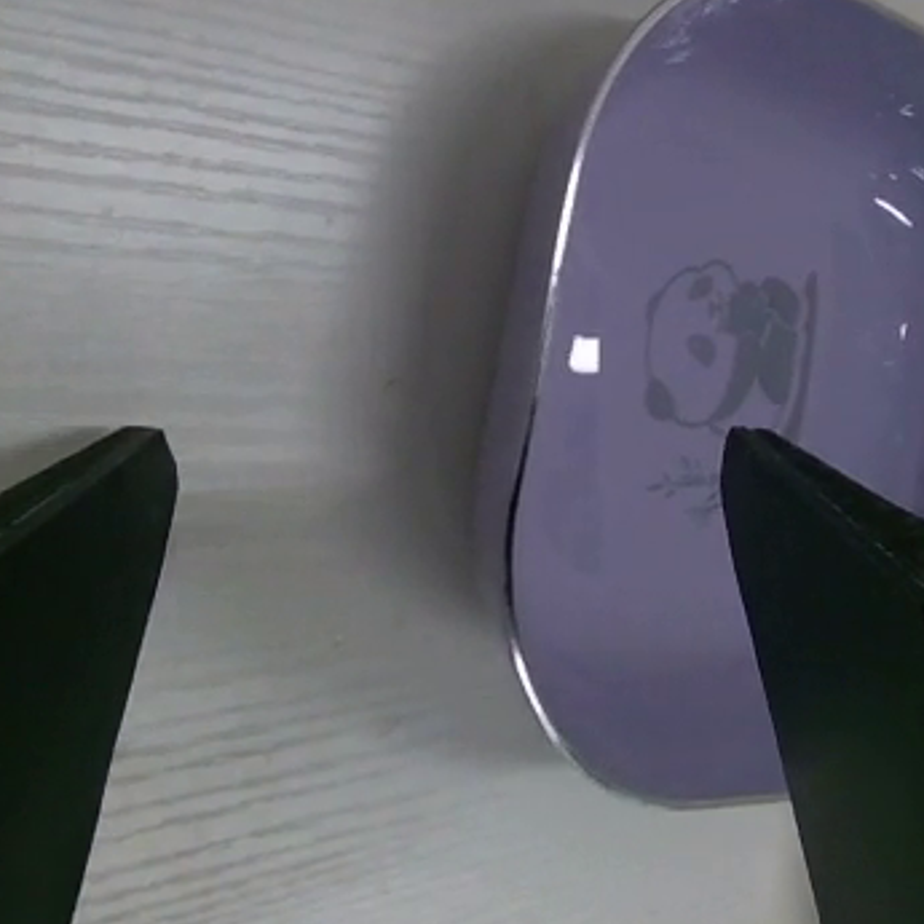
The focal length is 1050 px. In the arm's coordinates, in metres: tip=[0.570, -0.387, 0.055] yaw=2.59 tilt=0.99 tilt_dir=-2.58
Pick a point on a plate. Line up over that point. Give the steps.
Plate: pixel (879, 293)
Going straight down, the gripper lands at: (359, 428)
Gap right in the image: about 0.123 m
Gap up in the image: about 0.020 m
Image right, in the arm's axes = (cos(yaw), sin(yaw)) = (cos(2.59), sin(2.59)) = (-0.852, 0.524)
Image up, in the arm's axes = (-sin(yaw), cos(yaw)) = (-0.524, -0.852)
Move = gap right * image right + gap up * image up = 0.123 * (-0.852, 0.524) + 0.020 * (-0.524, -0.852) = (-0.115, 0.047) m
Target = tip + move = (0.570, -0.387) + (-0.115, 0.047) = (0.455, -0.340) m
Length of the move = sqrt((-0.115)^2 + 0.047^2) = 0.124 m
Lined up before moving (within 0.02 m)? 0.124 >= 0.02, so no
